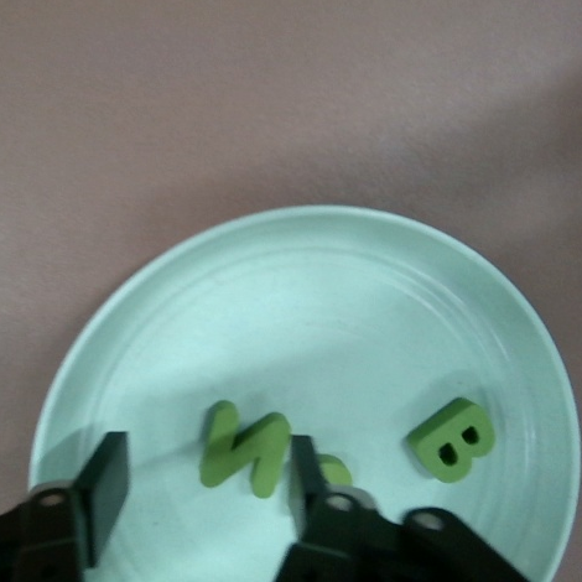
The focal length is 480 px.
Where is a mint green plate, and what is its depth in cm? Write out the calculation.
Pixel: (342, 318)
Endpoints: (48, 395), (571, 393)
Apparent span = √((571 - 48)² + (395 - 393)²) = 523 px
Actual span ≈ 18.7 cm
Distance from the camera = focal length · actual span / apparent span = 480 · 18.7 / 523 = 17.2 cm
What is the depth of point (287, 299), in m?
0.182
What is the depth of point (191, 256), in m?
0.163
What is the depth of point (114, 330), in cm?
16.4
